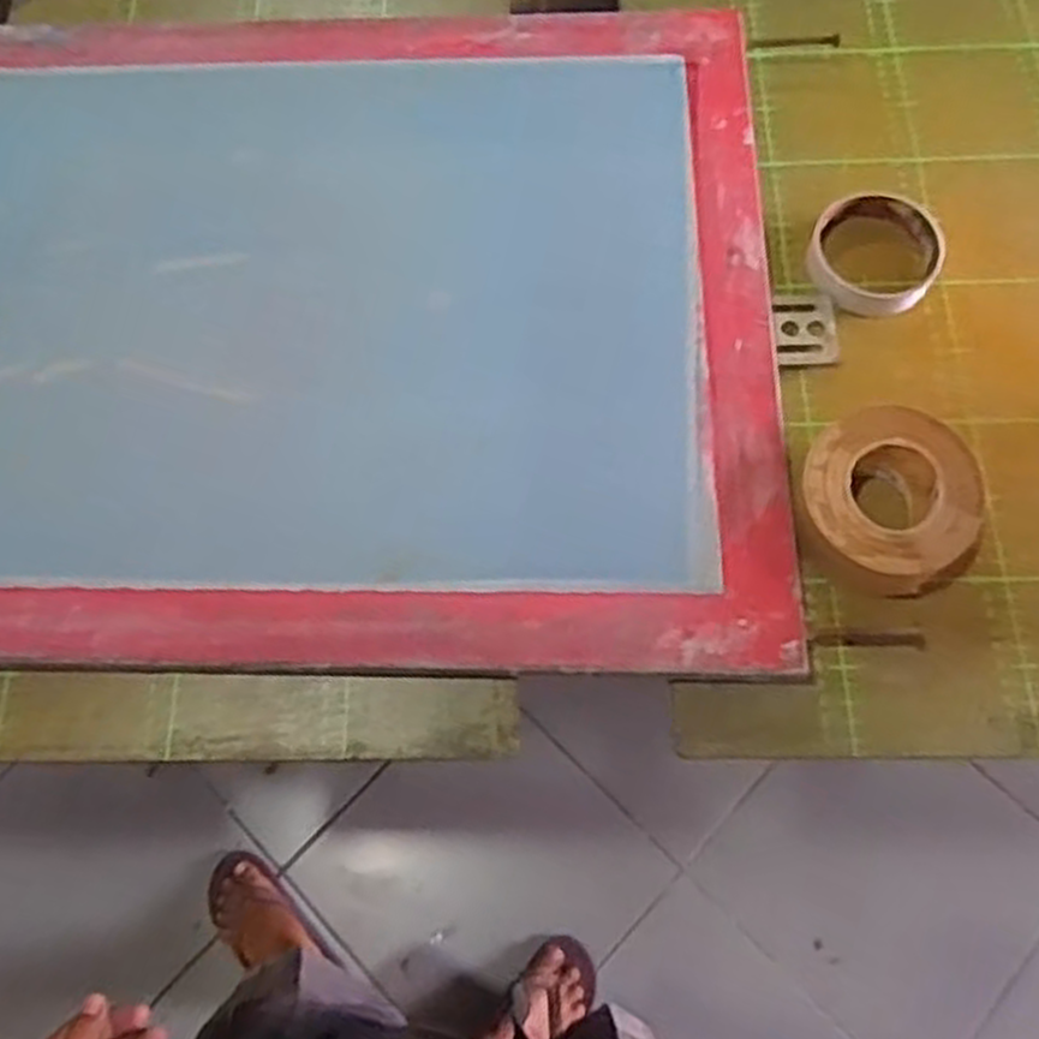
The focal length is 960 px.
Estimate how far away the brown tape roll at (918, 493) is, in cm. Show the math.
Edges: (888, 406), (888, 597)
Actual span ≈ 11.2 cm
Span in pixels = 597 - 406 = 191 px
Distance = focal length × actual span / span in pixels = 960 × 11.2 / 191 = 56.3 cm
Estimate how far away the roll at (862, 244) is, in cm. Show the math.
Edges: (806, 253), (947, 253)
Actual span ≈ 9.5 cm
Span in pixels = 947 - 806 = 141 px
Distance = focal length × actual span / span in pixels = 960 × 9.5 / 141 = 64.7 cm
